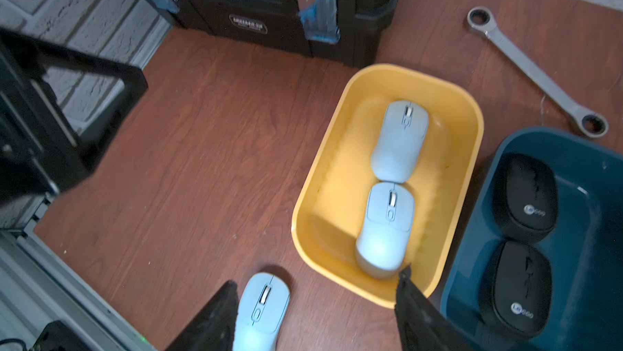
For the black mouse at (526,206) to be deleted by the crop, which half of the frame should be trimmed off, left or right? -> Right
Is the black mouse most distant from the left or right edge of the photo? -> Left
